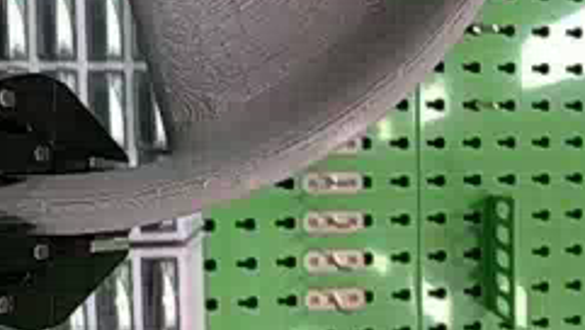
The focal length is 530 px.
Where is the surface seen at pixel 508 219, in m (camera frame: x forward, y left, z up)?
(0.617, -0.264, -0.067)

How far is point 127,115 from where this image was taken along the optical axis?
499 millimetres

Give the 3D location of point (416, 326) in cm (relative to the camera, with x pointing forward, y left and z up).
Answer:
(65.9, -16.1, -21.0)

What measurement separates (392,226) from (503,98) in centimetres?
22.5

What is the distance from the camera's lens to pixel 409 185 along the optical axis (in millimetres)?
664

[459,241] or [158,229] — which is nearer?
[158,229]

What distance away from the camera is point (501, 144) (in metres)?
0.678

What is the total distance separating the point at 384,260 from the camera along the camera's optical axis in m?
0.659

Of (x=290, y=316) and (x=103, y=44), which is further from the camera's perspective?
(x=290, y=316)

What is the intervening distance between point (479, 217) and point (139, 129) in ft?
1.418

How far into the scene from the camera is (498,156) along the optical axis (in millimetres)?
672

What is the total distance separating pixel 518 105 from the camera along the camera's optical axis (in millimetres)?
675

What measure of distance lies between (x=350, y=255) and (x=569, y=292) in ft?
1.012

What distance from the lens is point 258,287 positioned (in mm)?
650

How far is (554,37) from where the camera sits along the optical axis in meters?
0.681

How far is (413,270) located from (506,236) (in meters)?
0.123

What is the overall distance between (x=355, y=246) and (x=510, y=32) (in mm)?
351

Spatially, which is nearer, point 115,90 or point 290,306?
point 115,90

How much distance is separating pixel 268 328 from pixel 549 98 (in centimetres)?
47.6

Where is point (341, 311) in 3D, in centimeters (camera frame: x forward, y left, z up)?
(65.4, -6.2, -18.7)

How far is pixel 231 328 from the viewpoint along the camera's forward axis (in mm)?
647
